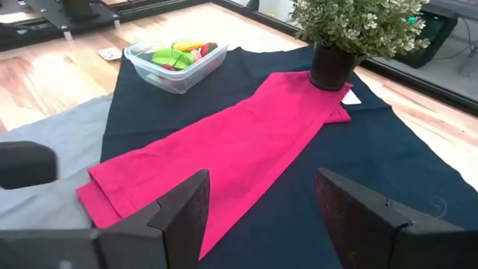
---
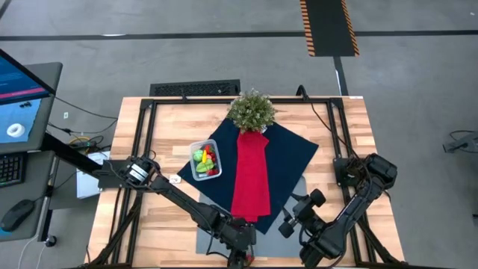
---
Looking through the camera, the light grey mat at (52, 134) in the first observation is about 32 cm away.
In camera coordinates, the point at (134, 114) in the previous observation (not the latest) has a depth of 35 cm.
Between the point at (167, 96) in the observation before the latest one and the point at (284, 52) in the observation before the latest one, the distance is 29 cm.
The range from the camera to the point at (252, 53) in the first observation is 52 cm.
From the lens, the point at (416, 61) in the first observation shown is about 249 cm away.
